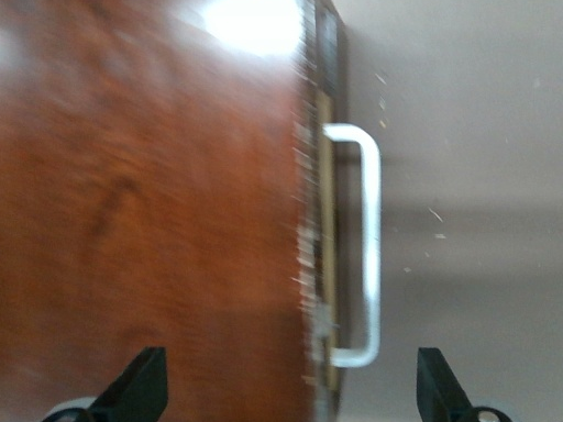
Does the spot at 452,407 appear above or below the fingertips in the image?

Below.

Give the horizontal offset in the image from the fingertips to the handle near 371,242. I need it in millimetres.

Right: 44 millimeters.

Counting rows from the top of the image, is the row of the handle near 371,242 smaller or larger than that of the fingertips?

Smaller.

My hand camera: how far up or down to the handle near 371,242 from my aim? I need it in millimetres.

Up: 24 millimeters.

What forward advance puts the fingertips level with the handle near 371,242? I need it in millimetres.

125 millimeters.

